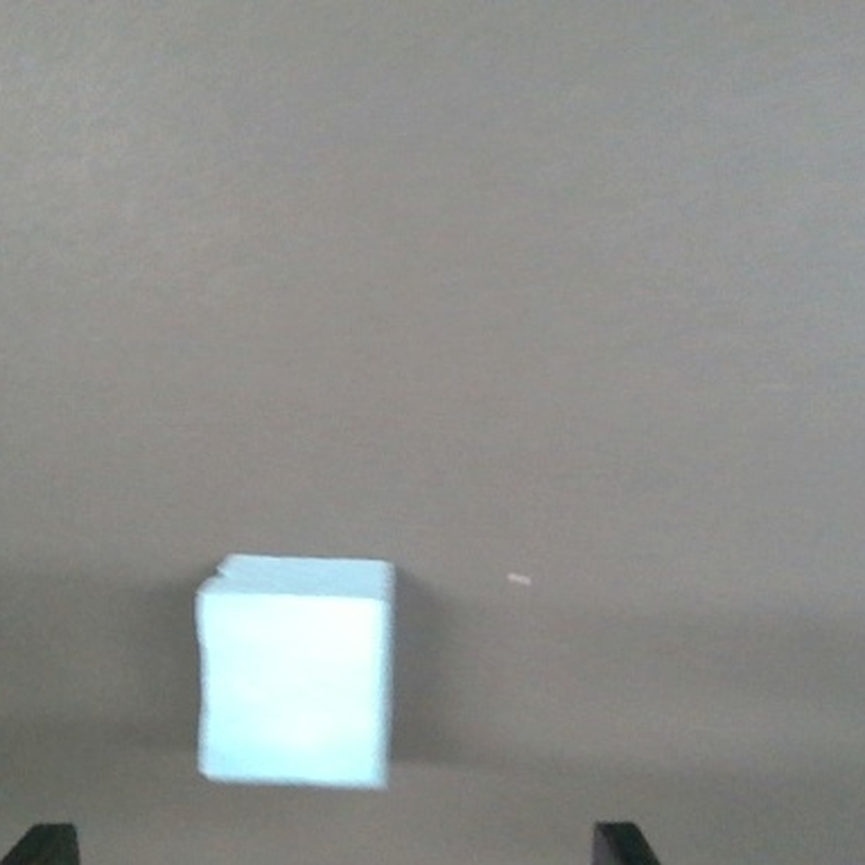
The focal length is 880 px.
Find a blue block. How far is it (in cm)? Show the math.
Pixel: (296, 631)
Edge pixels: (204, 671), (389, 671)
Apparent span = 389 − 204 = 185 px
Real span ≈ 5.8 cm
Distance from the camera = focal length × real span ÷ apparent span = 880 × 5.8 ÷ 185 = 27.6 cm
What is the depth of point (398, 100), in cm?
29.3
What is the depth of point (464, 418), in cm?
31.4
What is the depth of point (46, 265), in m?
0.305
